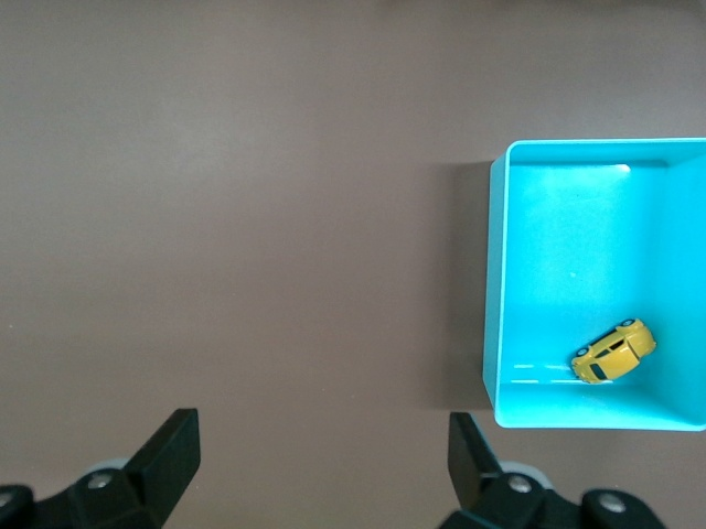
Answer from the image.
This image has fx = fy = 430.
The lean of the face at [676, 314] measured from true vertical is 2°.
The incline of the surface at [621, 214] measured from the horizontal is 1°.
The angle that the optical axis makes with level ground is 82°.
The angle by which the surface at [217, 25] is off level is 0°.
